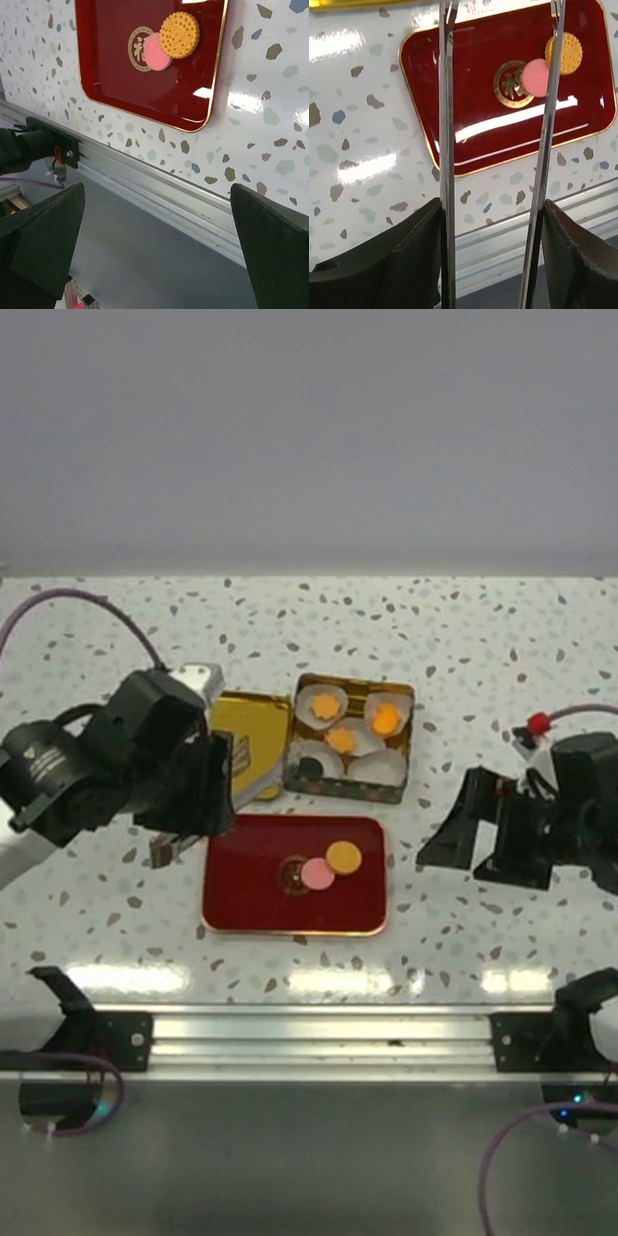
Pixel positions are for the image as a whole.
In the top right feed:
**left or right of the gripper, the red tray at <489, 135>?
A) left
B) right**
A) left

**Is the closest approach of the TCP's axis to the gold emblem at <509, 85> within 4 centimeters?
A) No
B) Yes**
A) No

**Approach-axis distance from fingertips to the red tray at <489, 135>, please.
A) 11.4 centimeters
B) 18.3 centimeters**
B) 18.3 centimeters

